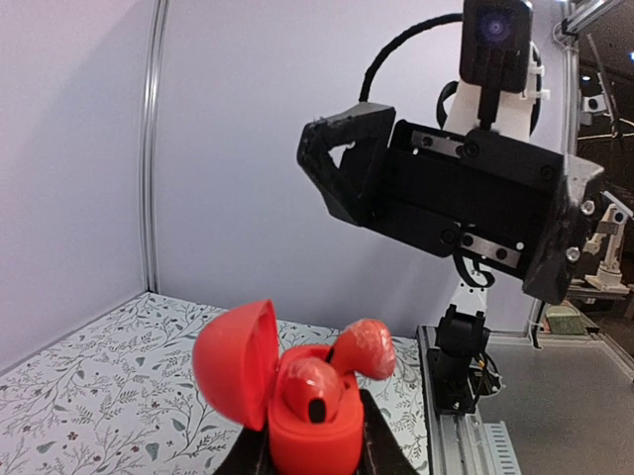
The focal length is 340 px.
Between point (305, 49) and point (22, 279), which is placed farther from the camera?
point (305, 49)

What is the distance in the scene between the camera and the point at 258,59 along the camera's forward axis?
0.717 meters

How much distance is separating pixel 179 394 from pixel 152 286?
0.498m

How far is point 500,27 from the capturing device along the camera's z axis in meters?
0.126

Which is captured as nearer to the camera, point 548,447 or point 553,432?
point 548,447

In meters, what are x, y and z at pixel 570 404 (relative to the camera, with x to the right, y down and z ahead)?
(0.464, 0.311, 0.435)

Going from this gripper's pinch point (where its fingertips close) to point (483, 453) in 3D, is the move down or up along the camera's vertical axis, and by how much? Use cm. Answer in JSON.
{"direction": "down", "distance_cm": 25.9}

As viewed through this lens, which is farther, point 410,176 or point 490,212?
point 410,176

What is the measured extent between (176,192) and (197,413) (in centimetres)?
57.5

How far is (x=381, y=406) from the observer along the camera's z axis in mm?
484

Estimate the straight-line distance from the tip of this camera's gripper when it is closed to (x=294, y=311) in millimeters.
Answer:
741

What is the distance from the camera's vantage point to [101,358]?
51.6 cm

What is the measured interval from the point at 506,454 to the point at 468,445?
61mm

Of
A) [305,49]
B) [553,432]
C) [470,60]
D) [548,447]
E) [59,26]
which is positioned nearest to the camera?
[470,60]

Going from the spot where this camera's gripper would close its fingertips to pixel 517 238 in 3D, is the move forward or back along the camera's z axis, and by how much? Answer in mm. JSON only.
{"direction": "forward", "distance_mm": 54}

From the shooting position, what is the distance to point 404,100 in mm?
667

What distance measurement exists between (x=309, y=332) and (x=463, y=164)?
61.6 centimetres

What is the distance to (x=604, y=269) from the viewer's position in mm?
950

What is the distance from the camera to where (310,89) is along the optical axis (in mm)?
706

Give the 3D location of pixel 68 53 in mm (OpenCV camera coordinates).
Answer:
(-506, -370, 502)

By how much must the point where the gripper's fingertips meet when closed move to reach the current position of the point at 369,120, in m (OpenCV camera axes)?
(0.026, -0.104, 0.055)

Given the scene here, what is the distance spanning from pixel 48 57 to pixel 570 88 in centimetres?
109.1

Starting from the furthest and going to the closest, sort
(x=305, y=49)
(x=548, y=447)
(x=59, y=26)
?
(x=305, y=49), (x=59, y=26), (x=548, y=447)

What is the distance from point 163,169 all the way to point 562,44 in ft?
3.386

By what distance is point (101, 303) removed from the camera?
0.700 m

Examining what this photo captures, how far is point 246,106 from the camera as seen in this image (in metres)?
0.745

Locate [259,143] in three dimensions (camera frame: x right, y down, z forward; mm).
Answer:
(-127, -206, 757)
